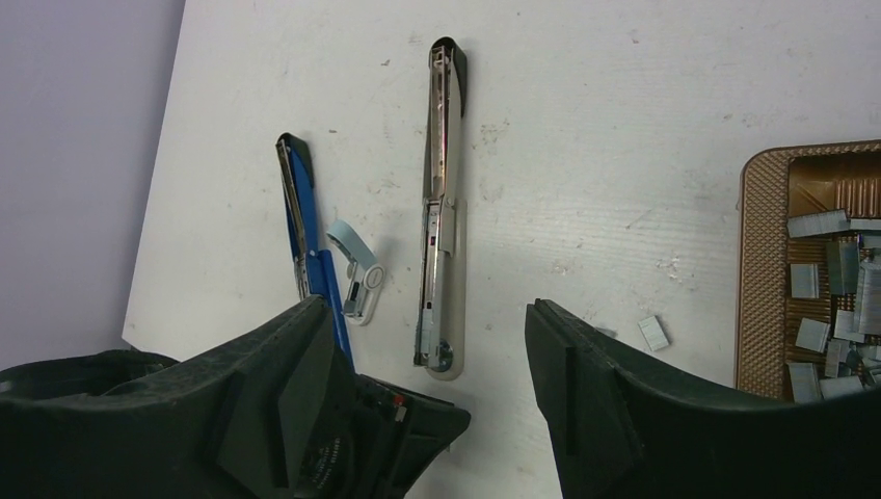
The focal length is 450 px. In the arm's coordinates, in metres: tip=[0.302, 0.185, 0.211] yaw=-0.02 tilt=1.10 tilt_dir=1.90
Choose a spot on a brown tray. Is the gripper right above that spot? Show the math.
Brown tray: pixel (805, 179)
Where the gripper would land: (594, 304)
Gap right in the image ≈ 0.123 m
Gap up in the image ≈ 0.068 m
Image right, in the arm's axes = (cos(yaw), sin(yaw)) = (cos(-0.02), sin(-0.02)) = (1.000, -0.020)
Image up, in the arm's axes = (-sin(yaw), cos(yaw)) = (0.020, 1.000)
Move = gap right * image right + gap up * image up = 0.123 * (1.000, -0.020) + 0.068 * (0.020, 1.000) = (0.124, 0.066) m
Goal = tip + move = (0.302, 0.185) + (0.124, 0.066) = (0.426, 0.251) m
Length of the move = sqrt(0.124^2 + 0.066^2) = 0.140 m
Lined up (within 0.02 m)? 0.140 >= 0.02, so no
